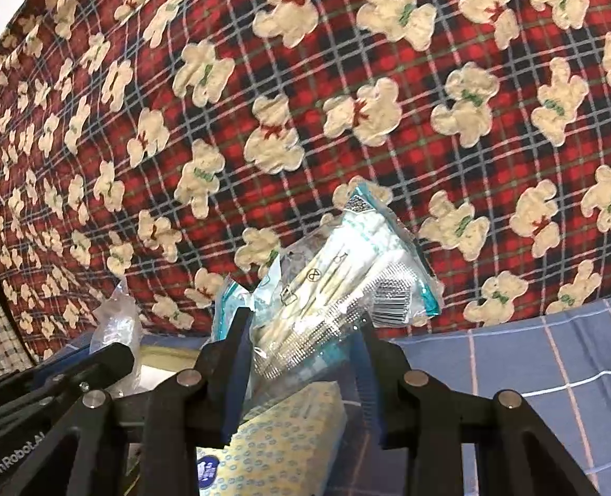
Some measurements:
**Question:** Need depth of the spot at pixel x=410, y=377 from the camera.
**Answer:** Approx. 0.080 m

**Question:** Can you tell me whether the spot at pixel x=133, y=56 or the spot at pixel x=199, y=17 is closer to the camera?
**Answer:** The spot at pixel x=199, y=17

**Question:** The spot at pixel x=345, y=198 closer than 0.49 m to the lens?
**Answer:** Yes

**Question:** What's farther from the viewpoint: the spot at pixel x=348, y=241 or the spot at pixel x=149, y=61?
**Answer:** The spot at pixel x=149, y=61

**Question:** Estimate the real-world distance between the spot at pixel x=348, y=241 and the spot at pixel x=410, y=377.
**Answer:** Approx. 0.060 m

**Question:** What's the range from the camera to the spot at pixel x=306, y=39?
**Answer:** Approx. 0.247 m

